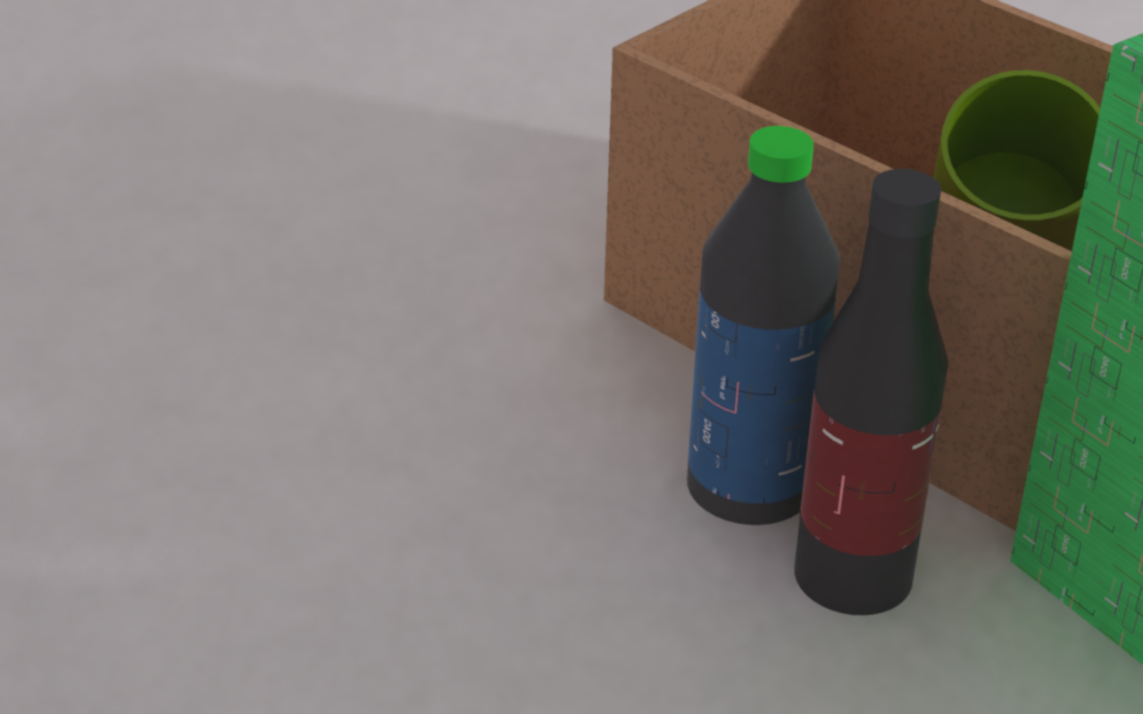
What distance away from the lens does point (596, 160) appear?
1350 mm

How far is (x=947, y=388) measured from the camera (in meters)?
1.053

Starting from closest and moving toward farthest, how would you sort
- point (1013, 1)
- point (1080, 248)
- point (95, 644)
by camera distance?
point (1080, 248)
point (95, 644)
point (1013, 1)

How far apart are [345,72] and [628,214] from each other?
13.72 inches

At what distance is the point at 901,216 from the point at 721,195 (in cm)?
23.2

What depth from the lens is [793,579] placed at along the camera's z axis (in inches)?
40.58

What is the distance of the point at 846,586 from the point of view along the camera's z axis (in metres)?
1.001

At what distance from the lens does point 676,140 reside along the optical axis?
43.94 inches

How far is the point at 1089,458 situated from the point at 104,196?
0.656 metres

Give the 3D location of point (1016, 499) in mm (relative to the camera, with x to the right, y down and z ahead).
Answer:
(229, 73, 1053)

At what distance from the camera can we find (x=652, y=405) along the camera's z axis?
114.2 centimetres

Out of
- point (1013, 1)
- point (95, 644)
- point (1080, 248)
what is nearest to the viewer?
point (1080, 248)

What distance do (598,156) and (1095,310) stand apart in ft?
1.611

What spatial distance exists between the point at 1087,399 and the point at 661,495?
0.237 metres

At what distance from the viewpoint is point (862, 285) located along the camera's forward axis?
0.922 metres

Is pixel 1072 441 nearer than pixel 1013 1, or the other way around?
pixel 1072 441

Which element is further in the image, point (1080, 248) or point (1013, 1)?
point (1013, 1)

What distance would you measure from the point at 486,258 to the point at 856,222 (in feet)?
0.945

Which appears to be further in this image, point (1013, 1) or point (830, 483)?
point (1013, 1)

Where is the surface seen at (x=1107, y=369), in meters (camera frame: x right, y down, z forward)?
(0.245, 0.006, 0.936)

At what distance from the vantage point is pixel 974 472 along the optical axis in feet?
3.496

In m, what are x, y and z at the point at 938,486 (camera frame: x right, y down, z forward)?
(0.195, 0.069, 1.090)

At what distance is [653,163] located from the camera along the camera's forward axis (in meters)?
1.138
